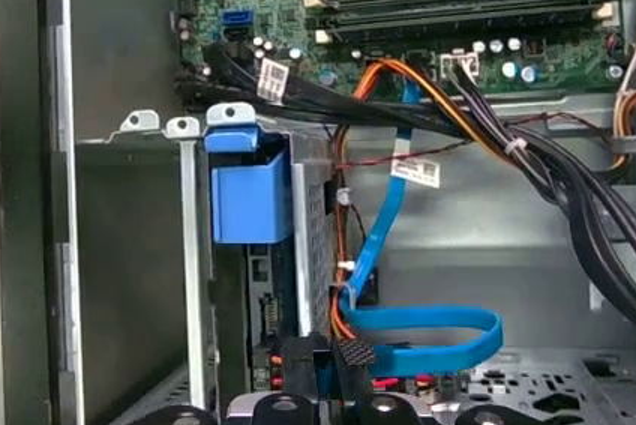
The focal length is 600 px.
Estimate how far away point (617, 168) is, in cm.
27.9
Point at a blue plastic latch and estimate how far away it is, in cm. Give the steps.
Position in the image: (251, 195)
Endpoints: (211, 199), (289, 196)
Size in the image = sqrt((289 - 211)**2 + (199 - 196)**2) = 78 px
True size ~ 2.7 cm
Depth = focal length * true size / size in the image = 600 * 2.7 / 78 = 20.8 cm
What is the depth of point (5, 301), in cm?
20.6
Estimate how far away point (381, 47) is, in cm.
33.1
